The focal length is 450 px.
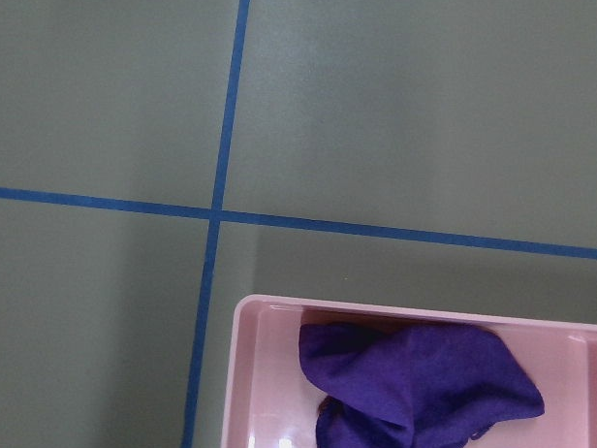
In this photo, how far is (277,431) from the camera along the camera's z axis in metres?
0.39

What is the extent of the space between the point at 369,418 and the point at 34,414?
11.48 inches

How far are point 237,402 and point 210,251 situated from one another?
14.4cm

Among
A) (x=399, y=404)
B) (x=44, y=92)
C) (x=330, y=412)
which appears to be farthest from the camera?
(x=44, y=92)

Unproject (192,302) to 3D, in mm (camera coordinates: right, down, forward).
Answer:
(-97, 72, 411)

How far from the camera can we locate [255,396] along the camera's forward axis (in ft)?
1.30

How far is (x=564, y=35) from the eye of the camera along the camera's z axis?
1.511 feet

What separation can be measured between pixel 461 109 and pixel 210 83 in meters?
0.25

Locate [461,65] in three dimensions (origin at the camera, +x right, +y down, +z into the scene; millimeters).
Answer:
(165, -160, 452)

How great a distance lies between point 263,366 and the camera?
399 mm

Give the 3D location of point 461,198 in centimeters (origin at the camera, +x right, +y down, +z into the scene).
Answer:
(15.8, -2.5, 43.2)

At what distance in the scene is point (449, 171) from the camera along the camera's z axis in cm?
43.5

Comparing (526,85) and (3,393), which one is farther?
(526,85)

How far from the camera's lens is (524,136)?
44.2 cm

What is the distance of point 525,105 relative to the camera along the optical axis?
0.45 m

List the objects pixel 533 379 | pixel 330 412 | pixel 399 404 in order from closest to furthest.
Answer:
pixel 399 404
pixel 330 412
pixel 533 379

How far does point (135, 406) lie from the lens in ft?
1.30

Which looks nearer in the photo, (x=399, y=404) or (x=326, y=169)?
(x=399, y=404)

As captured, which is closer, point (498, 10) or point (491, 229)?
point (491, 229)

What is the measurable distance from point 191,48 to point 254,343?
29.4cm

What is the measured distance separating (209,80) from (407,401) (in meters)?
0.34

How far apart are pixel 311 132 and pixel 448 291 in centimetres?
20.0

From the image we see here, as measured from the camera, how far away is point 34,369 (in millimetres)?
399
